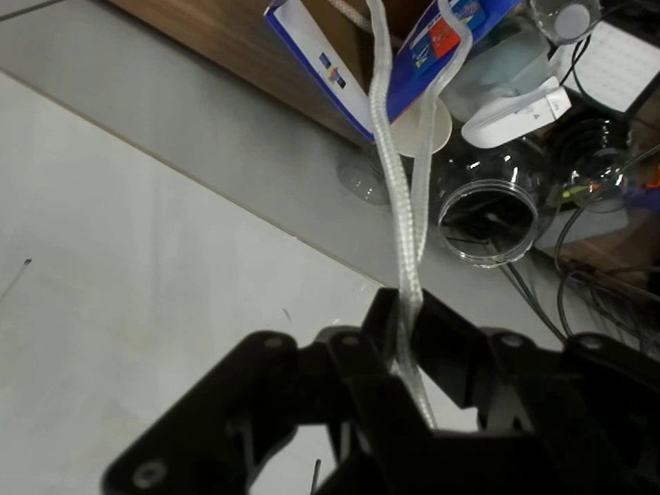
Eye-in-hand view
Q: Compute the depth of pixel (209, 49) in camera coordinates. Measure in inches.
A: 29.5
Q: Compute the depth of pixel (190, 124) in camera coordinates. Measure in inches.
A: 26.0
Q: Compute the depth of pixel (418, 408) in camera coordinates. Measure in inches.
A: 3.7
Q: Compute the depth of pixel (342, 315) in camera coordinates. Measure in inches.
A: 22.6
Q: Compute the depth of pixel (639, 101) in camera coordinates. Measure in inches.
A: 26.4
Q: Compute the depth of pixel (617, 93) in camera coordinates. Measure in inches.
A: 26.3
